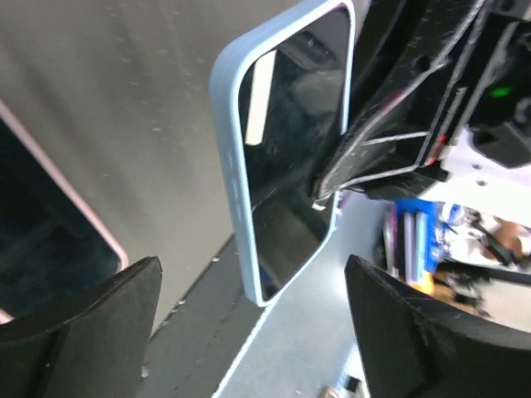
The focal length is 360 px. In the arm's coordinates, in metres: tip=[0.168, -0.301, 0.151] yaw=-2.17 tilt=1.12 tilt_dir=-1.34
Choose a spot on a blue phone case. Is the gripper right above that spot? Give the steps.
Blue phone case: pixel (239, 55)
Going straight down, the gripper lands at: (91, 233)
Error right in the image ~ -0.029 m (measured parallel to the ground, though from here the point appears right of the landing spot)
Error up in the image ~ 0.075 m
Image right, in the arm's axes = (cos(yaw), sin(yaw)) = (cos(-2.17), sin(-2.17)) = (-0.564, -0.826)
Image up, in the arm's axes = (-sin(yaw), cos(yaw)) = (0.826, -0.564)
Move = error right * image right + error up * image up = -0.029 * (-0.564, -0.826) + 0.075 * (0.826, -0.564) = (0.078, -0.018) m
Goal = tip + move = (0.168, -0.301) + (0.078, -0.018) = (0.246, -0.319) m
Distance to move = sqrt(0.078**2 + (-0.018)**2) = 0.080 m
Lined up (within 0.02 m)? 0.080 >= 0.02, so no
